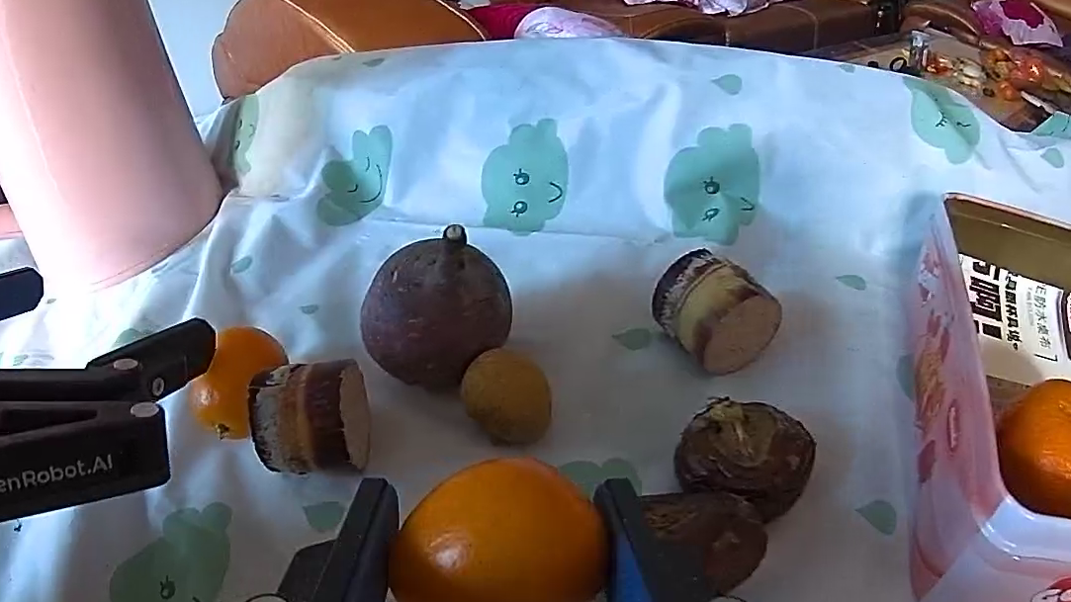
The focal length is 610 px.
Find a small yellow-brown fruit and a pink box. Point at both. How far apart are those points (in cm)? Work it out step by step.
Small yellow-brown fruit: at (502, 387), depth ≈ 17.7 cm
Pink box: at (991, 565), depth ≈ 9.5 cm
Gap in the image plane ≈ 11.5 cm
Depth gap = 17.7 − 9.5 = 8.2 cm
Straight-line distance = √(gap in the image plane² + depth gap²) = √(11.5² + 8.2²) = 14.1 cm
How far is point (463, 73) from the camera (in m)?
0.305
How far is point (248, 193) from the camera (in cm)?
36.2
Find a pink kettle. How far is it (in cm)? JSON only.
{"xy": [107, 177], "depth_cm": 28.7}
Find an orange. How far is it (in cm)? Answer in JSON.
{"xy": [502, 553], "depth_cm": 9.5}
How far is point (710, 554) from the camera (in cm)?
11.7
